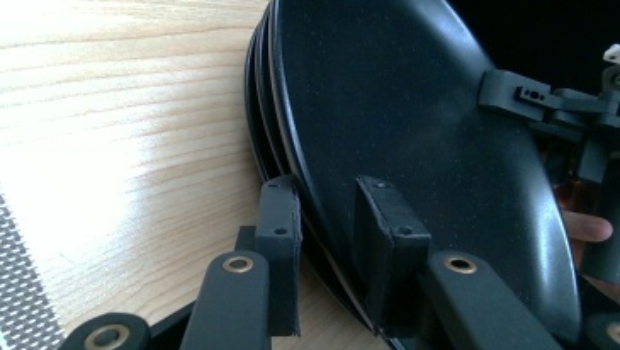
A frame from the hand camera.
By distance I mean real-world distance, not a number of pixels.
Measured point to point, point (315,60) and point (568,97) are 16.0 centimeters apart.
The distance from the camera to point (374,131) is 19.1 centimeters.
Of point (315,60) and point (568,97), the one nearer the lens is point (315,60).
From the look of it, point (332,301) is 16.4 centimeters from the camera.
